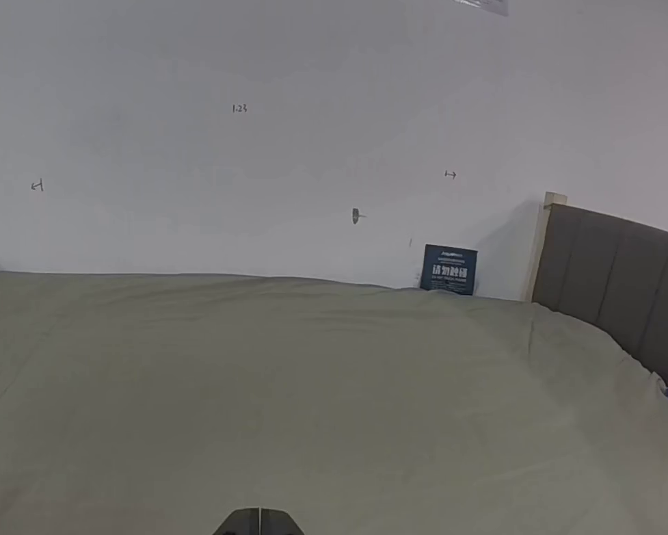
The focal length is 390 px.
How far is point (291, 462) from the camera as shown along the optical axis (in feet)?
1.161

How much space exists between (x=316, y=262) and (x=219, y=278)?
30.0cm

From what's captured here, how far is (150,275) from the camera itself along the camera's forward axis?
970mm

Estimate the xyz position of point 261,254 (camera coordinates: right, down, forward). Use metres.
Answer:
(-0.207, -0.041, 1.114)

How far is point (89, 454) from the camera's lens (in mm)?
304

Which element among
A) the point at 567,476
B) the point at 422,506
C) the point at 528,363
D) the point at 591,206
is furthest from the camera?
the point at 591,206

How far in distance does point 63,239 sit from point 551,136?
5.172ft

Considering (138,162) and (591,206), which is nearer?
(138,162)

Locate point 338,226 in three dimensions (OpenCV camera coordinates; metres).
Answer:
(0.015, -0.120, 1.126)

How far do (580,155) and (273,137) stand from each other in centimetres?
99.8

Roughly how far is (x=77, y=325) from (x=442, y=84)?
1.116 meters

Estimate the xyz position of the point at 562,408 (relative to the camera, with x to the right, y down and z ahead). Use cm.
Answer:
(35.2, 19.0, 50.1)

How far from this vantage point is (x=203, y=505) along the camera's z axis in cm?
27.9

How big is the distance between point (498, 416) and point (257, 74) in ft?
3.263

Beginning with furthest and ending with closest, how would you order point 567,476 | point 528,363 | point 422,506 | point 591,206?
point 591,206
point 528,363
point 567,476
point 422,506

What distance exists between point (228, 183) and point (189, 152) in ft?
0.469

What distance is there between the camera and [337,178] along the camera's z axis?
1095 millimetres

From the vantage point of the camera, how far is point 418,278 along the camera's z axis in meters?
1.189

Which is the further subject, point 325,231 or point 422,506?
point 325,231

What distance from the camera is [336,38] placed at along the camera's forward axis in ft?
3.290

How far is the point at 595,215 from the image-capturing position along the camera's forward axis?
0.896 metres

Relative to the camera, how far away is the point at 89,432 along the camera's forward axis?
1.100 ft

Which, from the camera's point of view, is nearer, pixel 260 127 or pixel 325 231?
pixel 260 127
